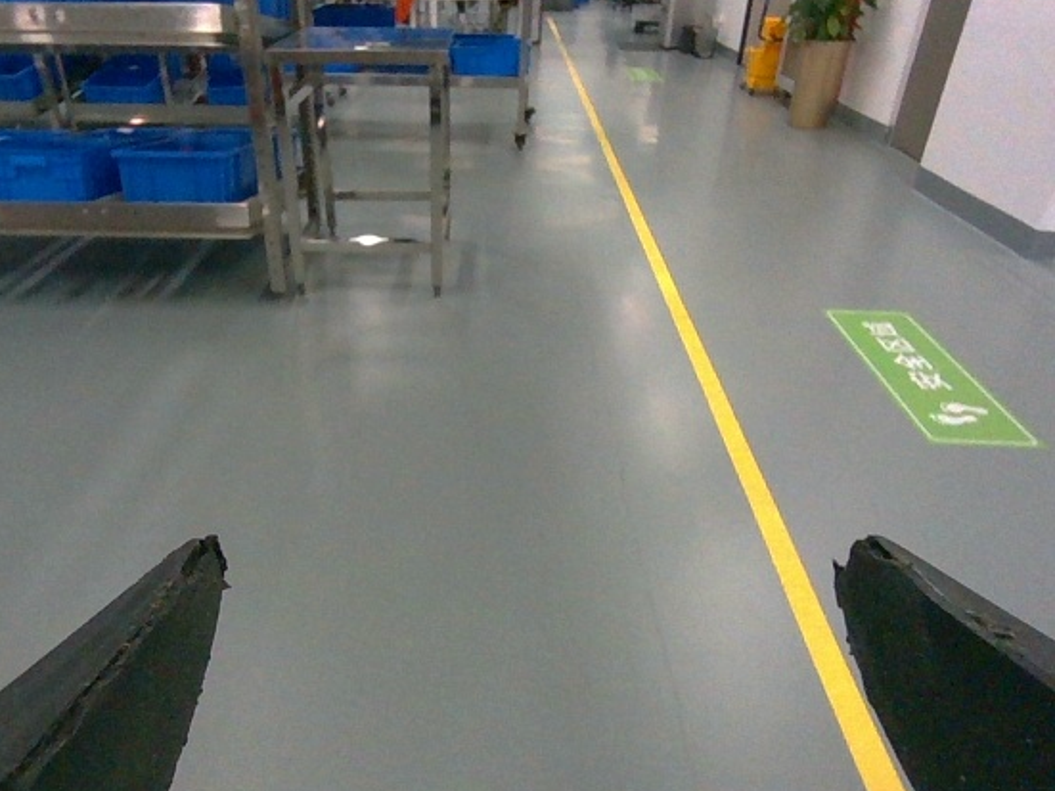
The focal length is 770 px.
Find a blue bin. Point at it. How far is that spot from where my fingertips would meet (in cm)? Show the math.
Where the fingertips would meet: pixel (523, 562), depth ≈ 10.1 cm
Blue bin: pixel (194, 165), depth ≈ 227.2 cm
Ahead = object depth − fingertip depth = 227.2 − 10.1 = 217.1 cm
Right of the fingertips ≈ -77.9 cm
Down from the fingertips ≈ -68.1 cm
Distance = √(ahead² + right² + down²) = √(217.1² + (-77.9)² + (-68.1)²) = 240.5 cm
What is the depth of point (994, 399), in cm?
207.2
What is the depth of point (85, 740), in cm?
6.8
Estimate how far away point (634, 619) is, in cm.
139.7
